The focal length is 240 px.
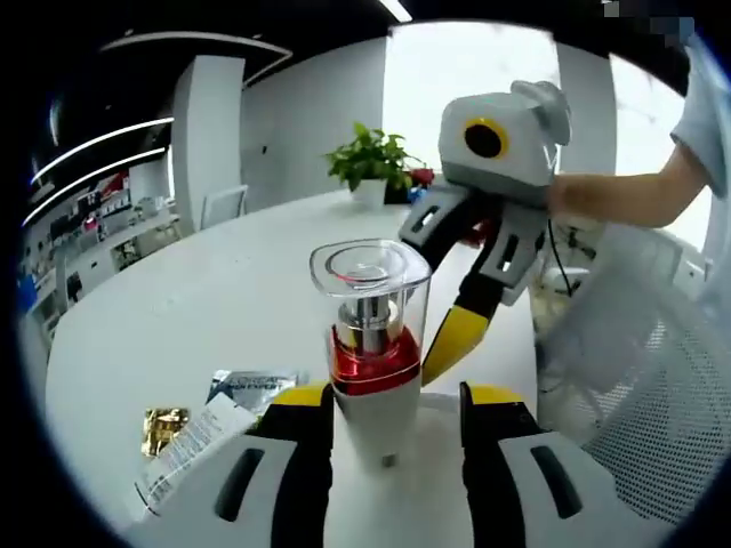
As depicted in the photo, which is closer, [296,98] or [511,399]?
[511,399]

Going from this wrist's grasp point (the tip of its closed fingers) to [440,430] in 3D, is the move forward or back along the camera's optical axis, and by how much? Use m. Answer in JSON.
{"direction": "forward", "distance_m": 0.055}

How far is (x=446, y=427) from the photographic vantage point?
0.597 feet

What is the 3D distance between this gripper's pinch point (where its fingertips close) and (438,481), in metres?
0.111

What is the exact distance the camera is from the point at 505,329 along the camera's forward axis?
303mm

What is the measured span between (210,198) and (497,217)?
3.826 ft

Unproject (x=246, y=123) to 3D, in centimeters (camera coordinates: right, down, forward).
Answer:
(-198.8, -216.1, 235.8)

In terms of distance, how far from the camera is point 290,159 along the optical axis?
2428 mm

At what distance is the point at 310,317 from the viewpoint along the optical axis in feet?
1.060

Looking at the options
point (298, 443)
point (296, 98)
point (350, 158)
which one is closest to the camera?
point (298, 443)

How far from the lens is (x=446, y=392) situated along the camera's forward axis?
0.718 ft

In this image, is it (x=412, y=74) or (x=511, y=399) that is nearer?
(x=511, y=399)

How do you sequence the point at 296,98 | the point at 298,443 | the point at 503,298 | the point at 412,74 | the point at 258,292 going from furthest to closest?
the point at 296,98, the point at 412,74, the point at 258,292, the point at 503,298, the point at 298,443

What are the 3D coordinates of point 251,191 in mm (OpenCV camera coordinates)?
(-1892, -1224, 2744)

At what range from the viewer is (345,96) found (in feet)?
6.458

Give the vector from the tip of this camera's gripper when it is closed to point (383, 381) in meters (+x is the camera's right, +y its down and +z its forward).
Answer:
(0.000, -0.012, -0.038)

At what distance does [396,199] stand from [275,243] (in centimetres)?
65.1

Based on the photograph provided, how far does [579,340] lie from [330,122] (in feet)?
9.031

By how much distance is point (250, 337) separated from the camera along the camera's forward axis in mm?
277

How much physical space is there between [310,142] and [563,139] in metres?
2.820

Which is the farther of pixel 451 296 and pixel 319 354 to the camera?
pixel 451 296

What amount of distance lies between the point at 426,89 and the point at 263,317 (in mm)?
2391

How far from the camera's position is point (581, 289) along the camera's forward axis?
226 millimetres

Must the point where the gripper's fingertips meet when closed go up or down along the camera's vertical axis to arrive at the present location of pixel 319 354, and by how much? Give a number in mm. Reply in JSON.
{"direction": "down", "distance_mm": 34}

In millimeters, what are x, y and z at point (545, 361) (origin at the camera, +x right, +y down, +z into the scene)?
(187, 97, 238)

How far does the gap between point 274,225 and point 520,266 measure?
844mm

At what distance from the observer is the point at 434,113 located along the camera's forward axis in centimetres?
181.8
